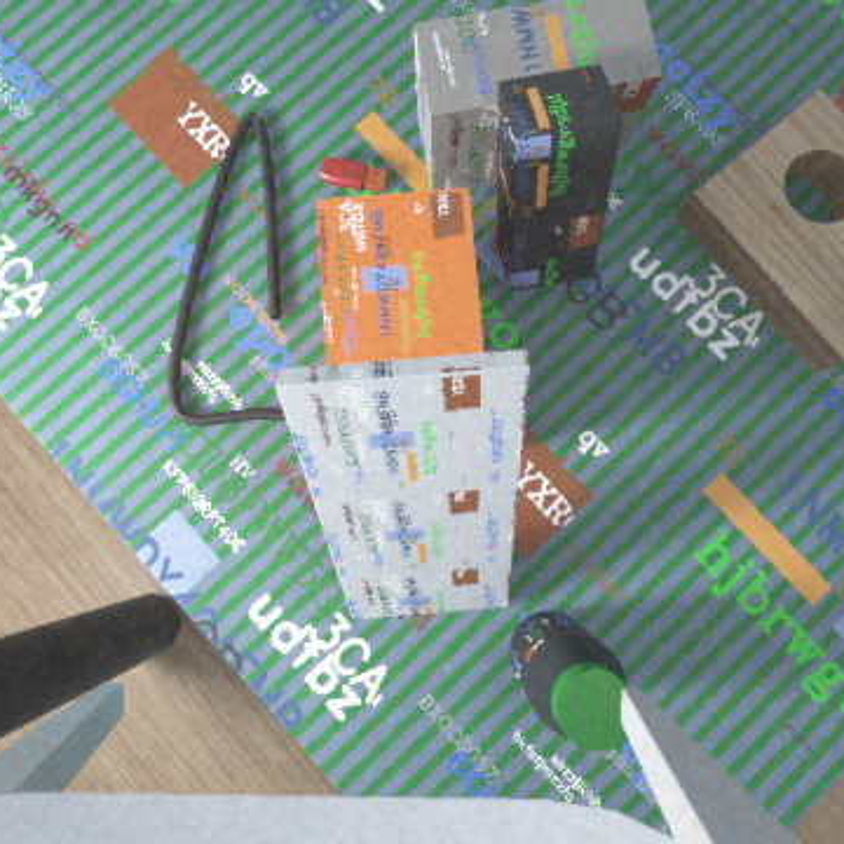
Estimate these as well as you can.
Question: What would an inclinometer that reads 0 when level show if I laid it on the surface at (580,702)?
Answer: 0 degrees

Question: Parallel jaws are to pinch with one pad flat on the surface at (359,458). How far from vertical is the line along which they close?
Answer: 59 degrees

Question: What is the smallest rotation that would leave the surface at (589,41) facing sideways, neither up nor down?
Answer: 90 degrees

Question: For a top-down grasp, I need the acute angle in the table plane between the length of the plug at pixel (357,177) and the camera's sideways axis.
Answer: 13 degrees

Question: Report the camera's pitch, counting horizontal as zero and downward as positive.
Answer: 83 degrees

